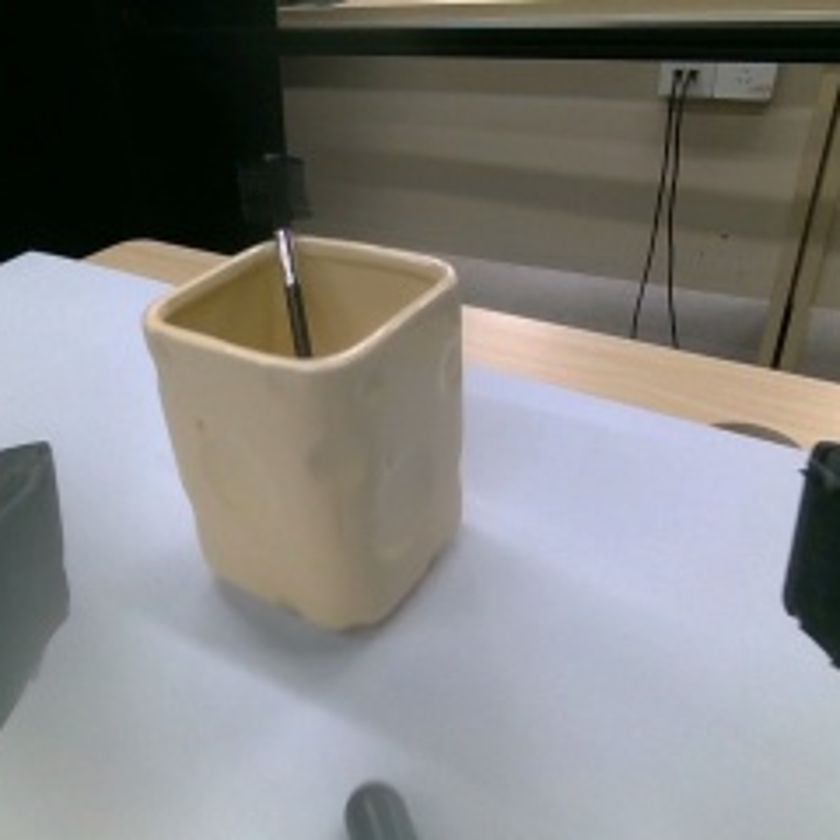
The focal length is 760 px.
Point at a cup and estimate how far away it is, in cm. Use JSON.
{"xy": [313, 439], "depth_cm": 20.9}
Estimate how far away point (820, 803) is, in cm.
19.9
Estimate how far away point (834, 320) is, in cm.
131.3
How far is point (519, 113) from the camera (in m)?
1.415
